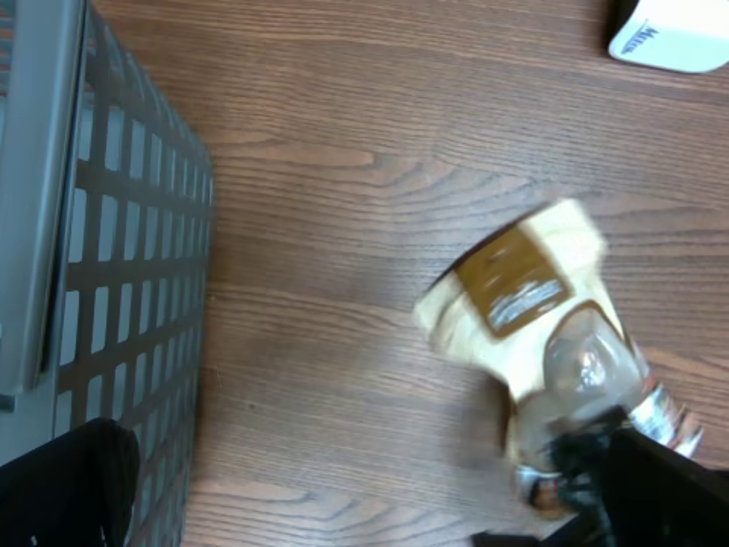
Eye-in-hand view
Query: Point (38, 354) or point (567, 480), which one's closer?
Result: point (38, 354)
Query: Point (228, 278) or point (135, 295), which one's closer?
Result: point (135, 295)
Query: Point (268, 458): less than 800 millimeters from camera?
Result: yes
Query: what is distance between point (228, 278) and point (135, 40)
In mm, please. Digits only.
Result: 215
Query: Please tell me the depth of point (135, 40) as seen from the camera. In mm, please. Digits only.
Result: 411
